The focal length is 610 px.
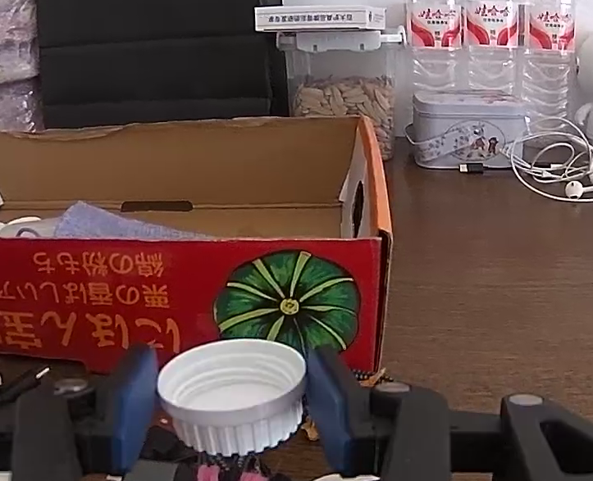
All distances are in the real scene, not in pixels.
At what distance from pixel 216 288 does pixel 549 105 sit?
500 mm

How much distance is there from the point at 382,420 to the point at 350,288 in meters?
0.14

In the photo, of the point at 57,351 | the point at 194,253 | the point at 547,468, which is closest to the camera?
the point at 547,468

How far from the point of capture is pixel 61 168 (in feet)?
1.53

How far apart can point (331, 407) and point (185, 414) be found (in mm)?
33

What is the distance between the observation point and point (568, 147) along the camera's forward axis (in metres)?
0.56

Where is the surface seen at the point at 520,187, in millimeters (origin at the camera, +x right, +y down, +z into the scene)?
(195, -44, 505)

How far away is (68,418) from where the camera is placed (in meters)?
0.08

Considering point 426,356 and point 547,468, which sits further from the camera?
point 426,356

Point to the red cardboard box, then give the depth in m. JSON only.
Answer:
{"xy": [141, 288], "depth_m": 0.246}

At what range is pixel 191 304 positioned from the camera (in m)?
0.25

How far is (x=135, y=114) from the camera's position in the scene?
2.000 feet

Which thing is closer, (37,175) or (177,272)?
(177,272)

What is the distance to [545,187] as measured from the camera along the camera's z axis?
1.638 feet

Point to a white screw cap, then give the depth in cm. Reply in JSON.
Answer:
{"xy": [231, 399], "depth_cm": 12.3}

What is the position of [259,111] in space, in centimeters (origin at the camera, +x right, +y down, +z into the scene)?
(-3.5, -12.6, 58.6)

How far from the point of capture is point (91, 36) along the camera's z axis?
588 millimetres

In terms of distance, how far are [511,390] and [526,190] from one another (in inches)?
11.29

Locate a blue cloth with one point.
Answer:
[116,224]

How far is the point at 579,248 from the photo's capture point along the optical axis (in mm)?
386
